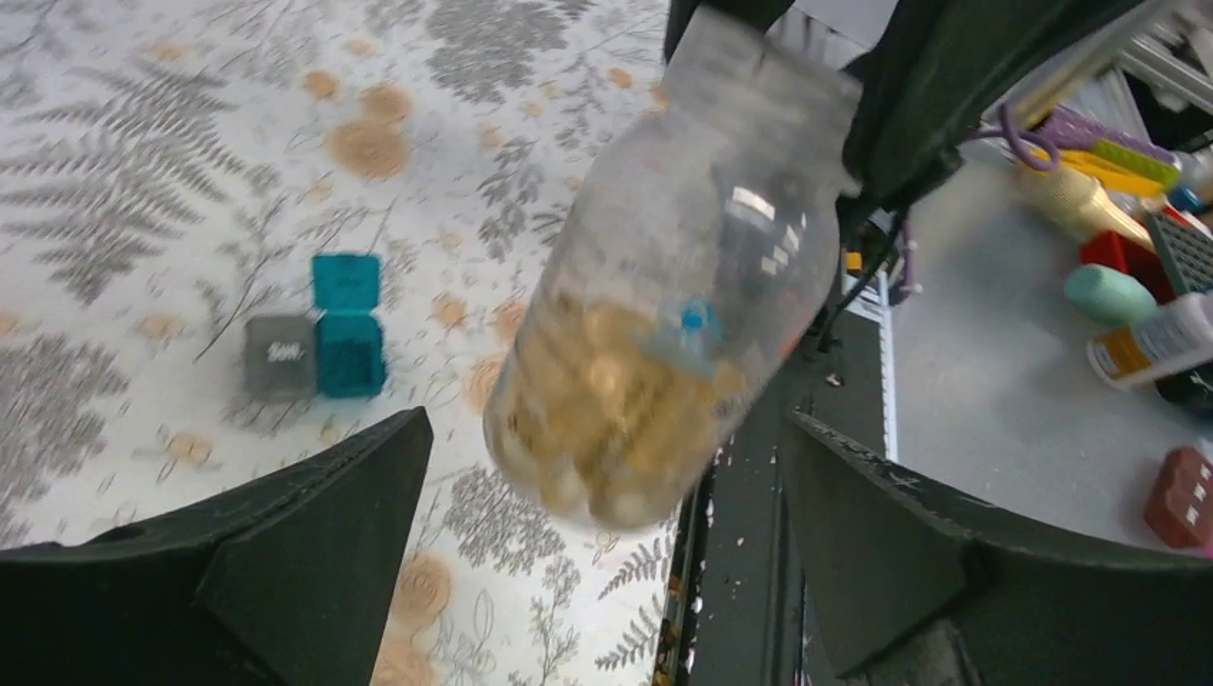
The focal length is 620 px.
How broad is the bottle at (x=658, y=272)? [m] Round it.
About 0.05 m across.
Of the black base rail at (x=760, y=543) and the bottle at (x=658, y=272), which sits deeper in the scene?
The black base rail is further.
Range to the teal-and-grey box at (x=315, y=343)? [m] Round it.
Looks like 0.28 m.
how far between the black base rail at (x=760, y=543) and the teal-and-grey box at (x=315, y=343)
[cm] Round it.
Just about 25 cm.
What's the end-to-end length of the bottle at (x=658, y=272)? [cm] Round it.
9 cm end to end.
